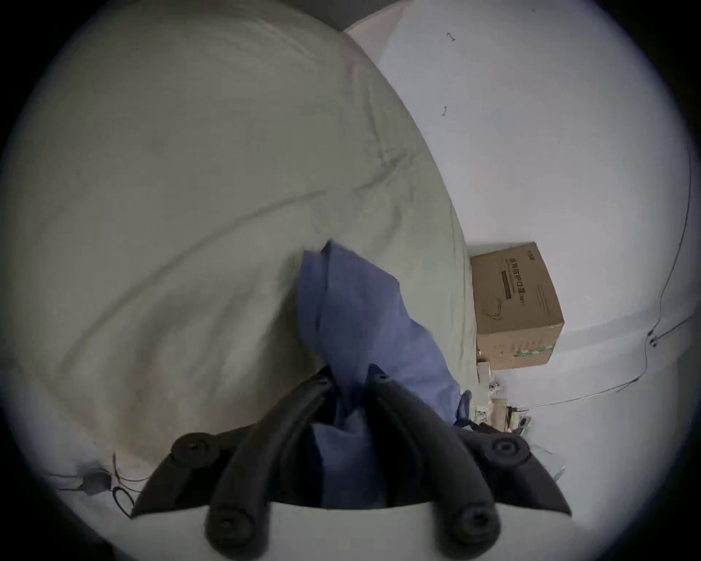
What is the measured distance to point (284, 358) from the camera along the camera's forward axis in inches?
4.25

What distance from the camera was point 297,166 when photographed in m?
0.139

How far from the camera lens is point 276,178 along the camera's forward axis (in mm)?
122

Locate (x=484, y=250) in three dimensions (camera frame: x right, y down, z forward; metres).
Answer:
(0.908, -0.212, 1.214)

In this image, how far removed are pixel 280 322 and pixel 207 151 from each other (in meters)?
0.108

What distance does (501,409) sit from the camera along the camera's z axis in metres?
1.342

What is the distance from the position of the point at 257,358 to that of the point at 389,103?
698 millimetres

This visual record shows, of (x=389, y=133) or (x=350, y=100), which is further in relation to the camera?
(x=389, y=133)

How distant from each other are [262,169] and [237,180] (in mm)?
22

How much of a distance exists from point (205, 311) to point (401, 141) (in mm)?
516

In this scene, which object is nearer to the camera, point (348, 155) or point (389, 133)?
point (348, 155)

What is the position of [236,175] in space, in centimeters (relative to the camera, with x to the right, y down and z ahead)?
(-6.6, -6.2, 9.9)

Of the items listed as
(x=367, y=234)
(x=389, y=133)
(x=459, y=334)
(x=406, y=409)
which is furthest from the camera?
(x=459, y=334)

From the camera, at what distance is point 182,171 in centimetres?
7.2

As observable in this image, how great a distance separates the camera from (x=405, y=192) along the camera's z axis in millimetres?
332

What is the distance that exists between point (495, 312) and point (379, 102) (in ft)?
3.559

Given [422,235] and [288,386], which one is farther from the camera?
[422,235]

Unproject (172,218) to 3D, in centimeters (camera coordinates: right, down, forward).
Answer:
(-8.2, -2.9, 7.0)

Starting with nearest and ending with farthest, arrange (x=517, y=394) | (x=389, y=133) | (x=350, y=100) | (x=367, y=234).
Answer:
(x=367, y=234) < (x=350, y=100) < (x=389, y=133) < (x=517, y=394)

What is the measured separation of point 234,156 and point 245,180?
19 mm

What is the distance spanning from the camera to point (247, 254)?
0.331ft

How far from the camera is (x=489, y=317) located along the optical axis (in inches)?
37.14

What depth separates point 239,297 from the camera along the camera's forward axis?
0.308 ft
